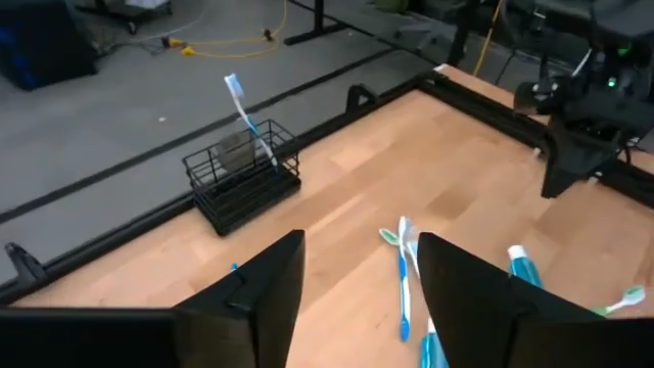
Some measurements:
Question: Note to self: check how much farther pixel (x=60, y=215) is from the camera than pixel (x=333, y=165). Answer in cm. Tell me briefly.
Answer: Pixel (x=60, y=215) sits 91 centimetres further back.

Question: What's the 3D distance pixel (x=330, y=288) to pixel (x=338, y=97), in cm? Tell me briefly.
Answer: That's roughly 207 centimetres.

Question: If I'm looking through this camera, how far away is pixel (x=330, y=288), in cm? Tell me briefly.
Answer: Its depth is about 44 centimetres.

